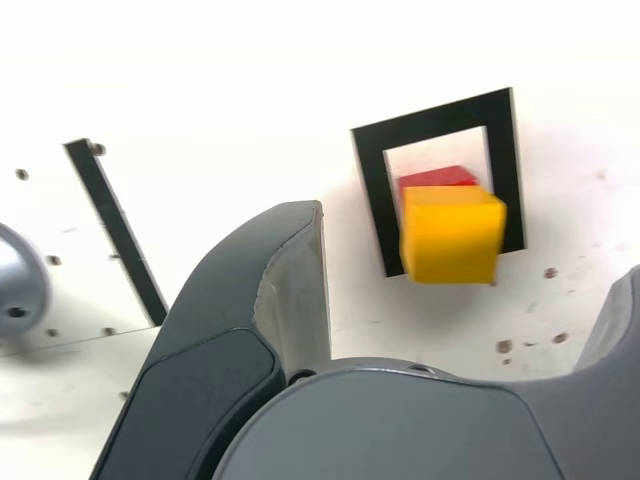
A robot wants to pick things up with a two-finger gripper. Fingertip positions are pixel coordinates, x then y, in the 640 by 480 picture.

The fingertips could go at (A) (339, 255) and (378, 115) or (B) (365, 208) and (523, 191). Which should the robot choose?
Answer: B

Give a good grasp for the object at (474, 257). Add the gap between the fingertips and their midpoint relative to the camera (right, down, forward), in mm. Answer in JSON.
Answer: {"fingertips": [[443, 300], [450, 143]], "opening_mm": 90, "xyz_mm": [70, -7, 210]}

